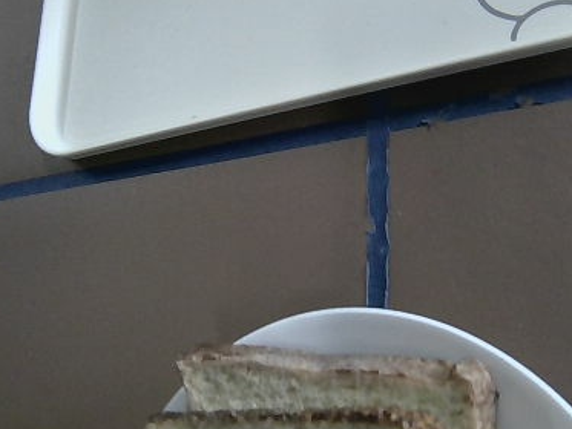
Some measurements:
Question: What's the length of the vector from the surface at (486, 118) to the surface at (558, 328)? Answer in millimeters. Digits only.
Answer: 85

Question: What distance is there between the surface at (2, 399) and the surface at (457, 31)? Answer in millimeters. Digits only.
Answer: 287

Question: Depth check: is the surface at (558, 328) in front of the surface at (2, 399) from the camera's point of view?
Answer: Yes

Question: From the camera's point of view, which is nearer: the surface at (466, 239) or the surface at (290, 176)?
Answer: surface at (466, 239)

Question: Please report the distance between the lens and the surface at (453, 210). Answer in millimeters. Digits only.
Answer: 272

